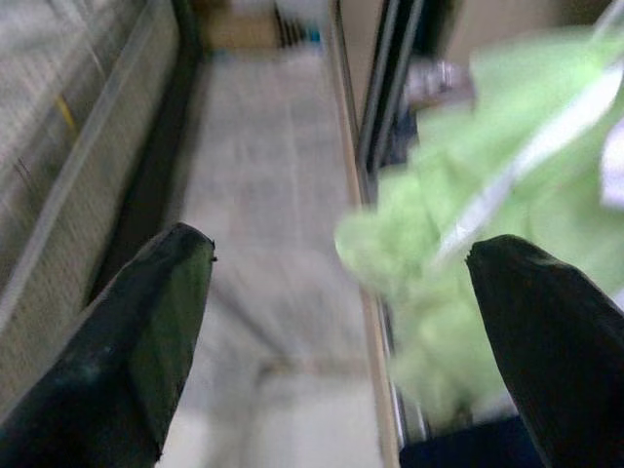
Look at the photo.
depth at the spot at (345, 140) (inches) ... 45
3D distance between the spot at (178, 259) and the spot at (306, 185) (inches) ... 38
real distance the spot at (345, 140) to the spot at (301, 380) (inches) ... 27
